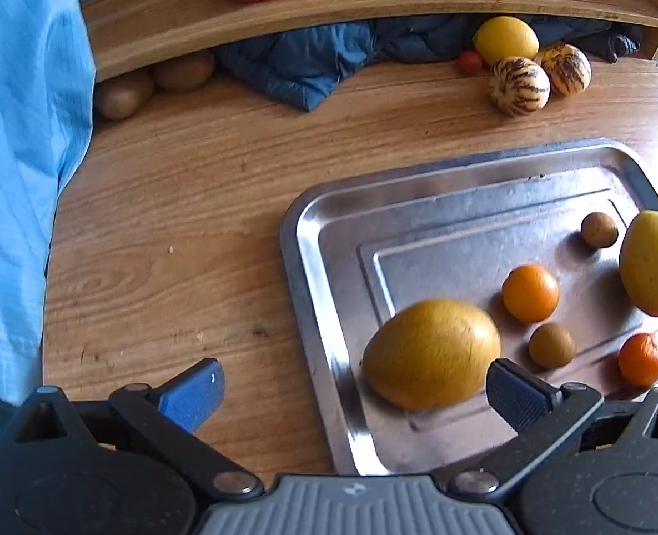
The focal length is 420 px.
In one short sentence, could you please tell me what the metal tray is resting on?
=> The metal tray is resting on a wooden surface.
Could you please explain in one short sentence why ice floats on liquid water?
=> Ice floats because it is less dense than liquid water.
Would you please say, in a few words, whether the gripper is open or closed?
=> It is open.
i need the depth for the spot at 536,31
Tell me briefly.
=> The spot at 536,31 sits about 338 mm away.
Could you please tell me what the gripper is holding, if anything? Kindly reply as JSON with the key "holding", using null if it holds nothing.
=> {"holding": null}
